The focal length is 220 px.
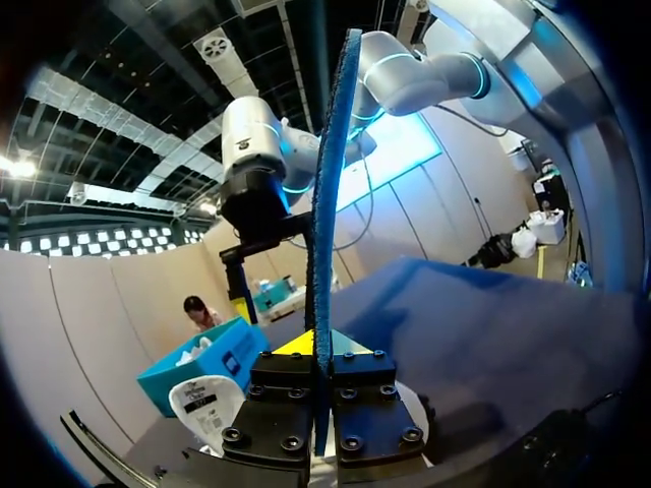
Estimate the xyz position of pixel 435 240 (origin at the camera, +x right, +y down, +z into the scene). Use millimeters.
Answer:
(1188, -90, 2063)

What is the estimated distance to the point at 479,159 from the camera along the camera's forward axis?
1.856 metres

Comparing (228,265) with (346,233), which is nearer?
(228,265)

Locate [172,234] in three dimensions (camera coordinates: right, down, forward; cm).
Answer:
(-508.7, -49.2, 593.4)

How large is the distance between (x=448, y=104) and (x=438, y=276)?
2448 mm

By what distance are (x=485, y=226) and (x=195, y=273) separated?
3.543 m

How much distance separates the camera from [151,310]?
1.583 meters

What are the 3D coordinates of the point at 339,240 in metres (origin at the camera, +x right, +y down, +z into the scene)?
(0.157, -0.086, 2.182)

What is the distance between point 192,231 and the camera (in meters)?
6.675

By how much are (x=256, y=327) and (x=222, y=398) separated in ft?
1.881

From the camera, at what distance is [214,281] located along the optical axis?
2.621 metres

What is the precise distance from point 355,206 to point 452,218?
1.075m

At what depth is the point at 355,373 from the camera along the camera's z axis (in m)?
0.069

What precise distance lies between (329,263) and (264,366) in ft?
0.153

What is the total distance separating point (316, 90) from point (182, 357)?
20.692 ft

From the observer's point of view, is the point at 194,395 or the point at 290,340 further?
the point at 290,340

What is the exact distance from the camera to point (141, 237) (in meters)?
4.713

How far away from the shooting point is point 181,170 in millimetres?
4878

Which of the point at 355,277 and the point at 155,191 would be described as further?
the point at 155,191

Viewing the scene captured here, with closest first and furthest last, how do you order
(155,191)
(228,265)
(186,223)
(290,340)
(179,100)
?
1. (228,265)
2. (290,340)
3. (179,100)
4. (155,191)
5. (186,223)

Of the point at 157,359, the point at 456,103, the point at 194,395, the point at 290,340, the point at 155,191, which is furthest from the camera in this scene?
the point at 155,191

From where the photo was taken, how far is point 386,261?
2.185 m

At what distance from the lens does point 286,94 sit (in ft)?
15.322
